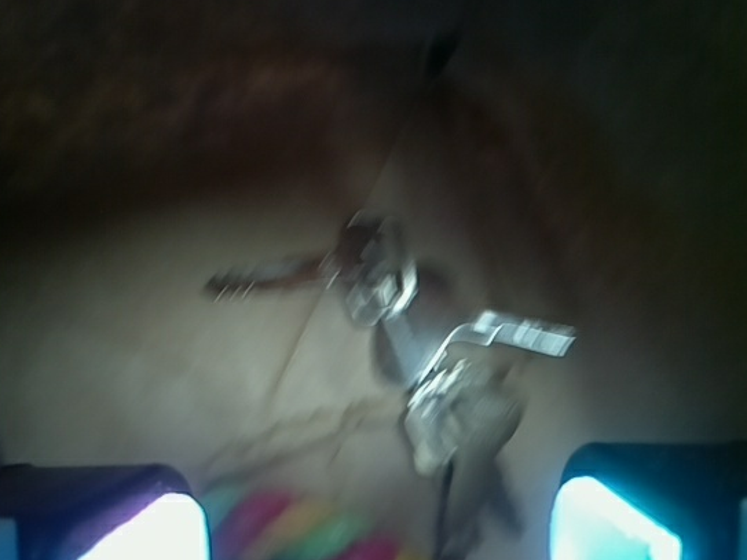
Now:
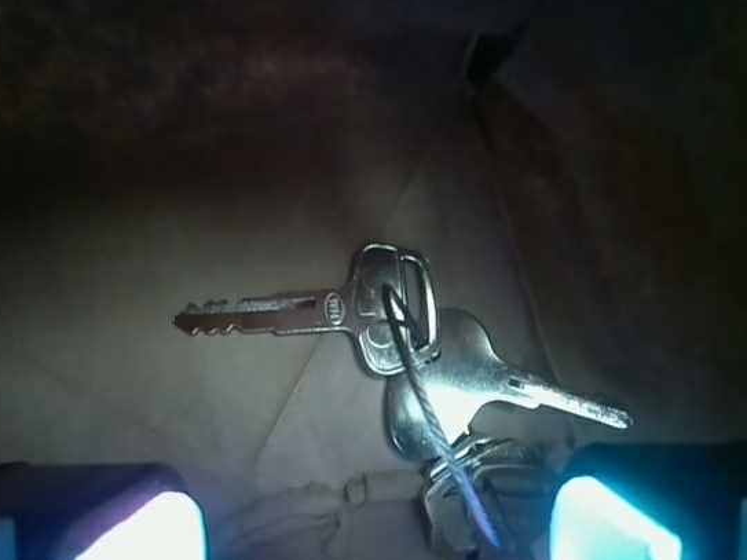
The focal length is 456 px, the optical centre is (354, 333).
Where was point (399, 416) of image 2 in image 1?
[384, 353]
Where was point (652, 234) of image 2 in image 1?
[579, 192]
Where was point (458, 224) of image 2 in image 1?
[426, 196]
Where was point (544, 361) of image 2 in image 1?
[503, 303]
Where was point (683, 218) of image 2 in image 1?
[598, 176]
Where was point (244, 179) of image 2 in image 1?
[250, 172]
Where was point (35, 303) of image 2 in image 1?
[94, 280]
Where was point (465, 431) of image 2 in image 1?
[439, 361]
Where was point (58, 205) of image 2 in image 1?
[106, 203]
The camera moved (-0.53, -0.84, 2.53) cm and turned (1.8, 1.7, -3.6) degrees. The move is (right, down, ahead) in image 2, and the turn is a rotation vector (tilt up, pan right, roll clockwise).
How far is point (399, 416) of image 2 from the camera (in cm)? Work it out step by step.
In image 1: (384, 353)
Lens distortion: small
Without the rotation = (384, 353) rotated by (-1.8, -1.7, 3.6) degrees = (369, 369)
Disparity in y = 369 - 416 = -47 px
Pixels from centre = 369 - 333 = 36 px
Depth = (focal length × move down - pixels from centre × move ahead) / disparity = (456 × (-0.84) - 36 × 2.53) / (-47) = (-383.04 - 91.08) / (-47) = -474.12 / (-47) = 10.1 cm
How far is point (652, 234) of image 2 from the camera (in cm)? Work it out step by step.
In image 1: (579, 192)
Lens distortion: too large to triangulate
Estimated depth ≈ 8.9 cm
